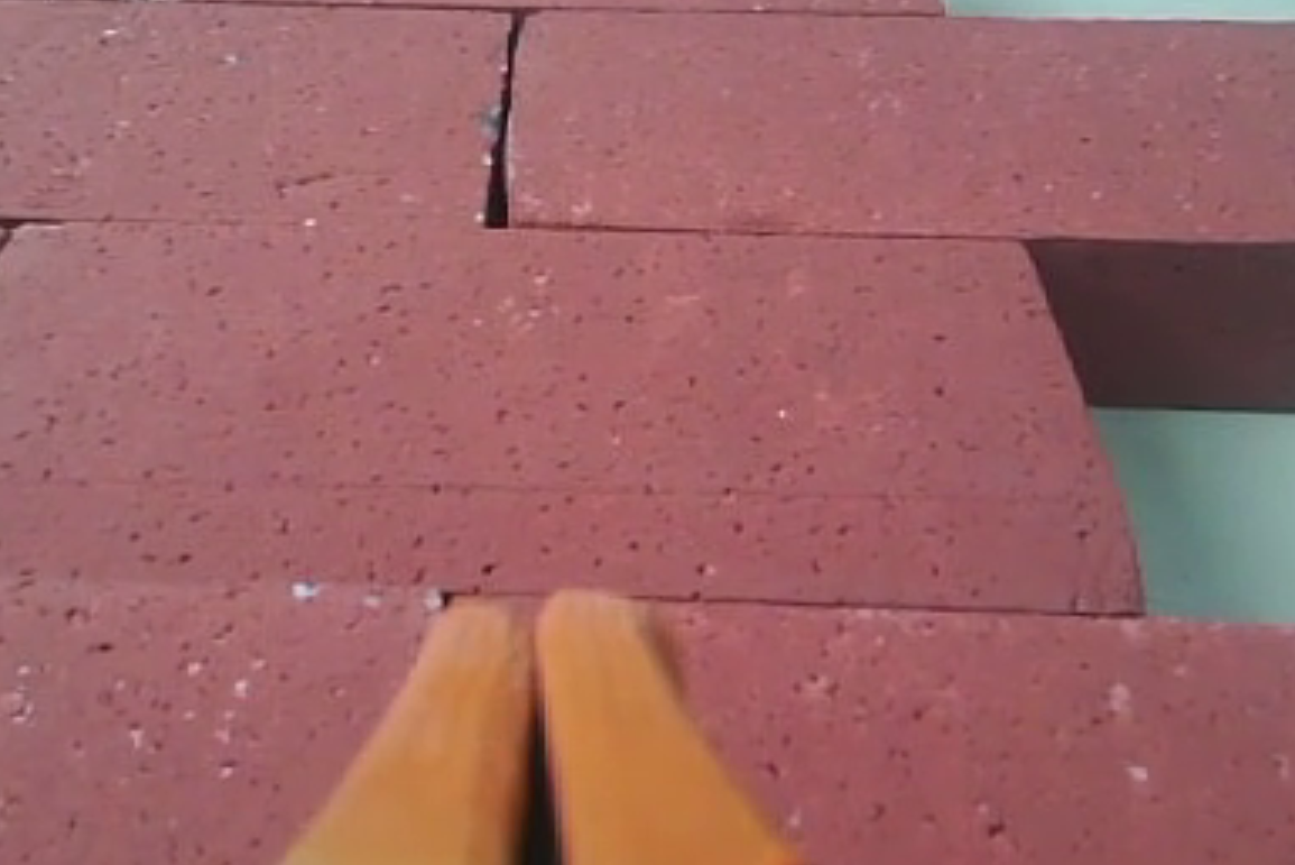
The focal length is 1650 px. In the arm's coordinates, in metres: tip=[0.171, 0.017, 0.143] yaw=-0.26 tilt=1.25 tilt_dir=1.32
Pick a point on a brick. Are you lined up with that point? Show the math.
Brick: at (489, 402)
Going straight down, the gripper lands: below the picture
Offset right in the picture ≈ -0.012 m
Offset up in the picture ≈ 0.177 m
Picture right, in the arm's axes = (cos(yaw), sin(yaw)) = (cos(-0.26), sin(-0.26)) = (0.966, -0.257)
Picture up, in the arm's axes = (-sin(yaw), cos(yaw)) = (0.257, 0.966)
Move = offset right × picture right + offset up × picture up = -0.012 × (0.966, -0.257) + 0.177 × (0.257, 0.966) = (0.034, 0.174) m
New position = tip + move = (0.171, 0.017) + (0.034, 0.174) = (0.205, 0.191) m
Length of the move = √(0.034² + 0.174²) = 0.177 m
Lined up (within 0.02 m)? 0.177 ≥ 0.02, so no
